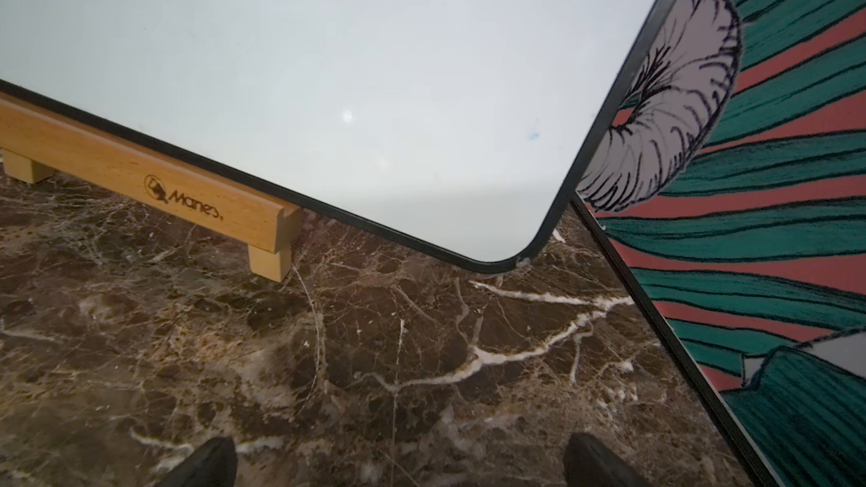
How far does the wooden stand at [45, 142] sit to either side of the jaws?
left: 16.1 centimetres
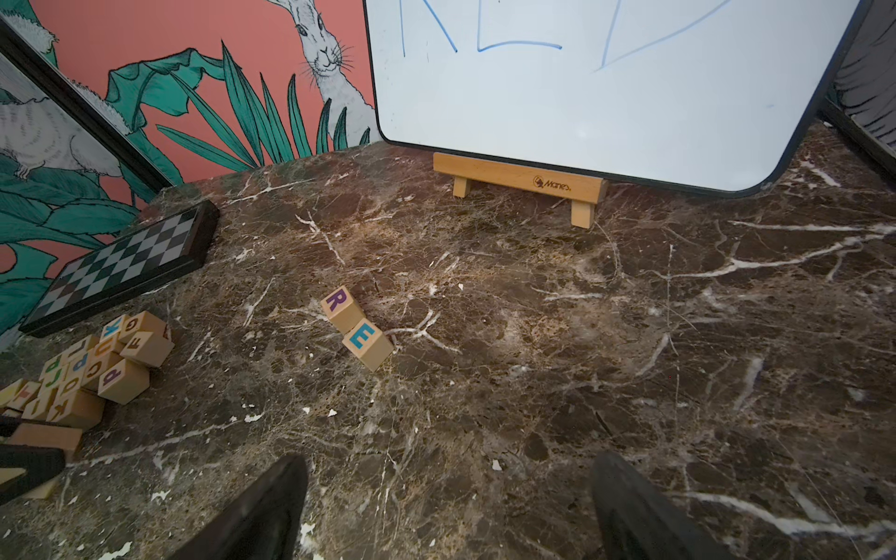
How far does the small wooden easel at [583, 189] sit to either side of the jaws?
right: 12.4 centimetres
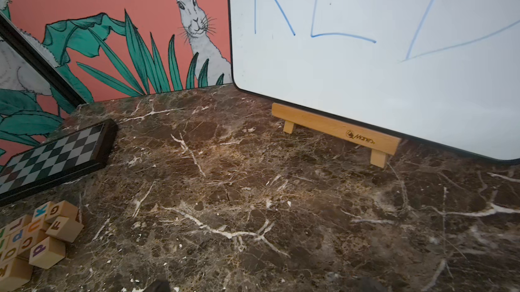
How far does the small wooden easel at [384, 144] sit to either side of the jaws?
right: 15.3 centimetres
